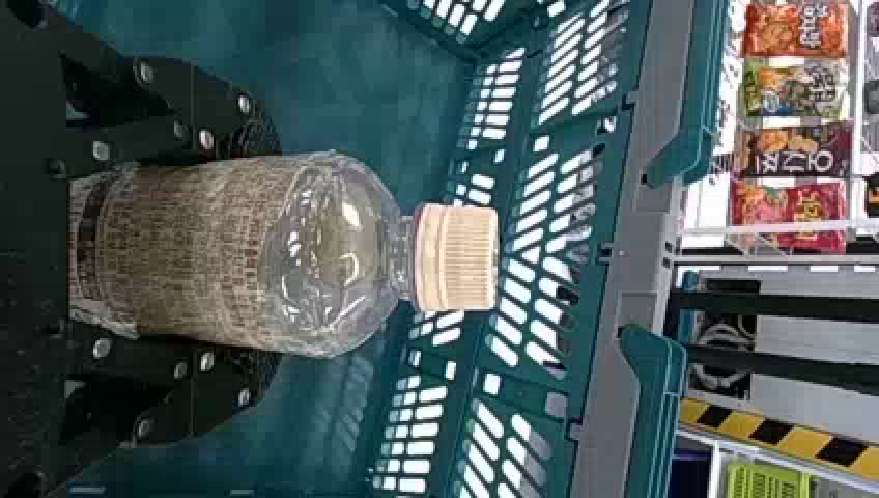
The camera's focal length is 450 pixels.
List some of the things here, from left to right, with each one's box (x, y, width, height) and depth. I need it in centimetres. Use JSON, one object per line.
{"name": "teal plastic crate", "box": [56, 0, 628, 498], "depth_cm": 34.8}
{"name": "snack bag", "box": [732, 183, 116, 70], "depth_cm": 109.9}
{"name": "snack bag", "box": [738, 122, 114, 56], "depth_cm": 105.8}
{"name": "snack bag", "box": [742, 2, 106, 56], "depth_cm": 112.5}
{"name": "snack bag", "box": [742, 60, 106, 60], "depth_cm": 110.0}

